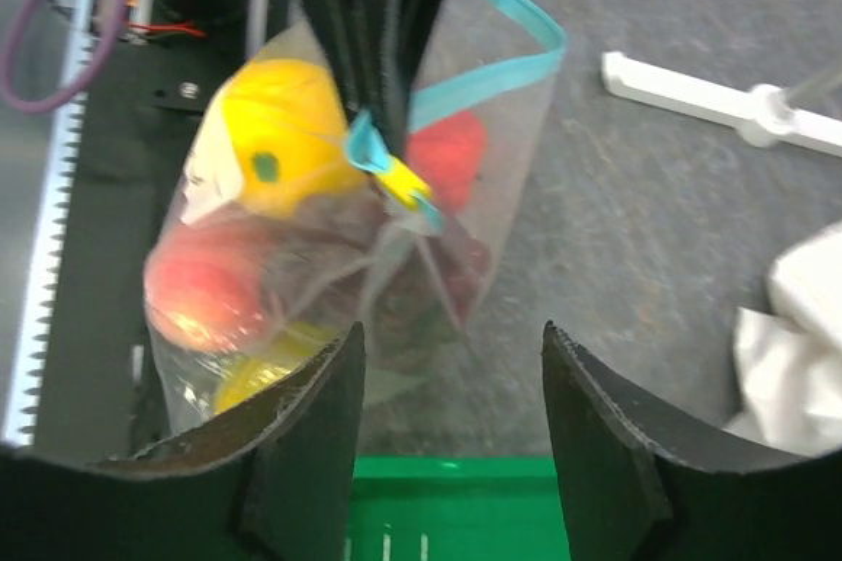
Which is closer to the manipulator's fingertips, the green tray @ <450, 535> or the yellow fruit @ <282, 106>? The yellow fruit.
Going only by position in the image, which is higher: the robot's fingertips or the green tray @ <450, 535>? The robot's fingertips.
